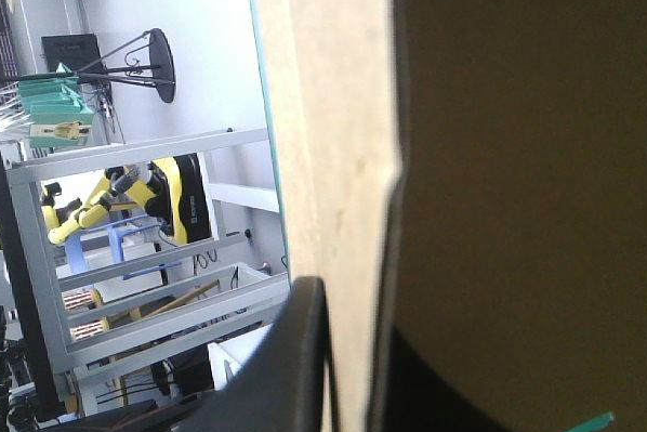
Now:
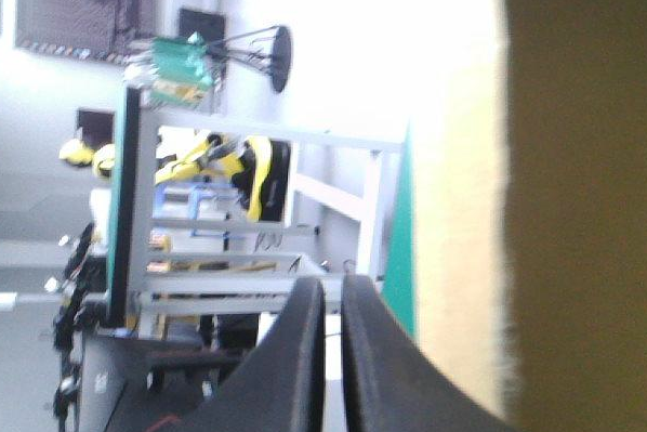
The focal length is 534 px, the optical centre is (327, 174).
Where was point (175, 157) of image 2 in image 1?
[79, 201]
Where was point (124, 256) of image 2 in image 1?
[38, 337]
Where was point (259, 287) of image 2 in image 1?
[202, 316]
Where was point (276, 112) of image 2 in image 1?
[173, 123]
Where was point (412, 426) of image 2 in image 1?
on the gripper
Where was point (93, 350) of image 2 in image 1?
out of view
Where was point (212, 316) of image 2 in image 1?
[162, 362]
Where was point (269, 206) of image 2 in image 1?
[195, 223]
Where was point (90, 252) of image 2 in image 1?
[9, 337]
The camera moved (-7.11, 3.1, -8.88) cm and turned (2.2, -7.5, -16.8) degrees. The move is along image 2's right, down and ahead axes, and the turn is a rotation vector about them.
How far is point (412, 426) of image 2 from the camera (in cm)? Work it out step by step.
Match in image 1: it moves with the camera, so can't triangulate
Depth: about 6.4 cm
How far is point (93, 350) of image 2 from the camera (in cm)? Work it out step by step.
Match in image 1: out of view, so can't triangulate
Depth: about 147.5 cm
